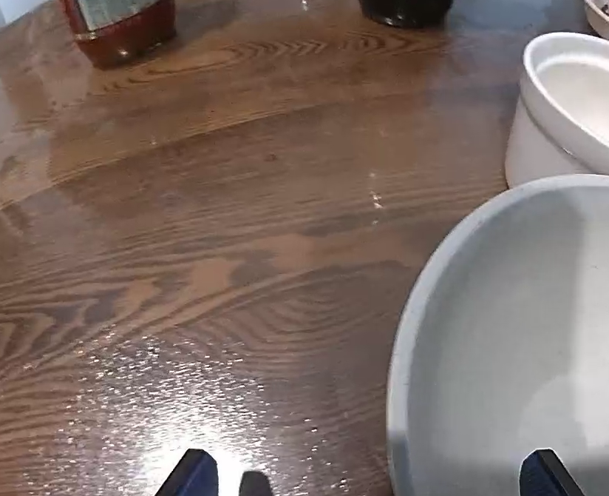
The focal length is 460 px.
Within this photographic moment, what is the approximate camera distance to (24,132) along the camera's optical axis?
24.7 centimetres

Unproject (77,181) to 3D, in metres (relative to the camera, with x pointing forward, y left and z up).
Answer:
(0.211, 0.116, 0.037)

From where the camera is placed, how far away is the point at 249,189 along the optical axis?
193 millimetres

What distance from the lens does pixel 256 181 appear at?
19.6 cm

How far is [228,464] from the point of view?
0.432ft

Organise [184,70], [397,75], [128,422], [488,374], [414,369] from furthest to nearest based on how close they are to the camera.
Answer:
[184,70]
[397,75]
[128,422]
[488,374]
[414,369]

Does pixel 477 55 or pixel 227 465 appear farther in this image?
pixel 477 55

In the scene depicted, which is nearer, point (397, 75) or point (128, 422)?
point (128, 422)

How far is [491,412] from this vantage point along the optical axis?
113 millimetres

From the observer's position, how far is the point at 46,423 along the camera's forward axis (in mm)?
144

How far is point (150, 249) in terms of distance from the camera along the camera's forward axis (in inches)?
7.13

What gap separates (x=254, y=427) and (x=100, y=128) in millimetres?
186

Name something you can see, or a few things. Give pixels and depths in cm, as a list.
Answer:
- wide grey-white bowl (602, 418): 12.0 cm
- round wooden desk (78, 283): 17.6 cm

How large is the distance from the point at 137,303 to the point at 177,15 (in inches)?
9.39

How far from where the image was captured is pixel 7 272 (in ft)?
0.610

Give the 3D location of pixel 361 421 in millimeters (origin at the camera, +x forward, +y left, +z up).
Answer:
(136, -18, -55)

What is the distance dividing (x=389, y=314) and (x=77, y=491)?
0.423 feet
